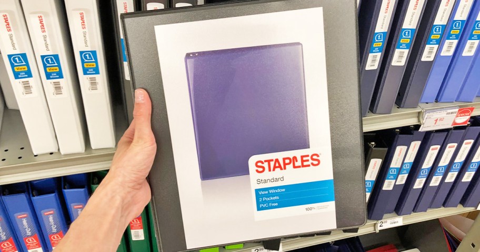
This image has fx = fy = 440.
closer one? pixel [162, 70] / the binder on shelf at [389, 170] Pixel [162, 70].
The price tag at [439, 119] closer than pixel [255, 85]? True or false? False.
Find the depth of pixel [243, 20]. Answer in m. 0.852 m.
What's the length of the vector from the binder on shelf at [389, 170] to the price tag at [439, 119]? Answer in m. 0.215 m.
